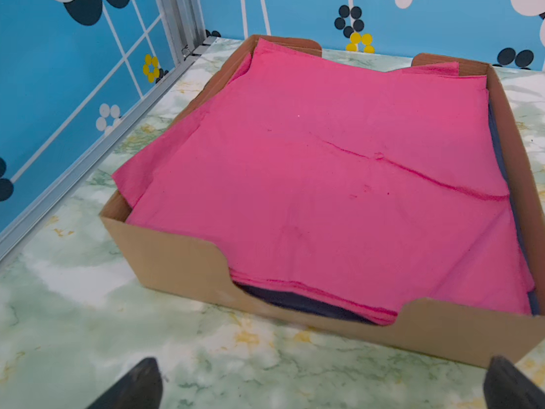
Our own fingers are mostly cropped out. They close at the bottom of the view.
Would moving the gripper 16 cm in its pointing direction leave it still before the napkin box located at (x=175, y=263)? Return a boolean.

False

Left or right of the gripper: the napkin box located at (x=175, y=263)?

Left

